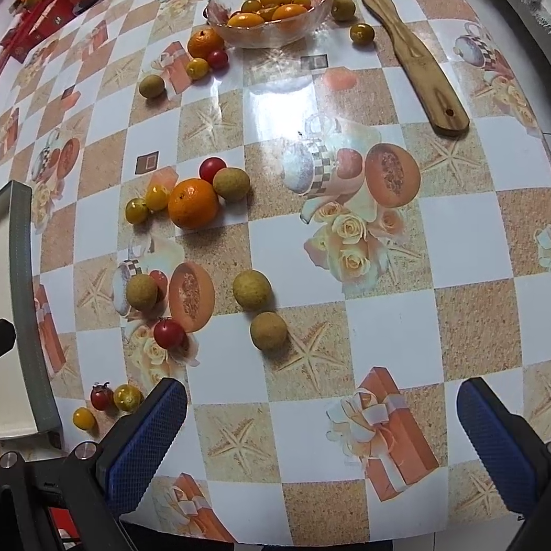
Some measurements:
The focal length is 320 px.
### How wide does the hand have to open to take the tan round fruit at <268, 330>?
2.5 centimetres

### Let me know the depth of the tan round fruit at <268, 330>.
20.5 centimetres

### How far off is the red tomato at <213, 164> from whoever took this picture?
22.1 centimetres

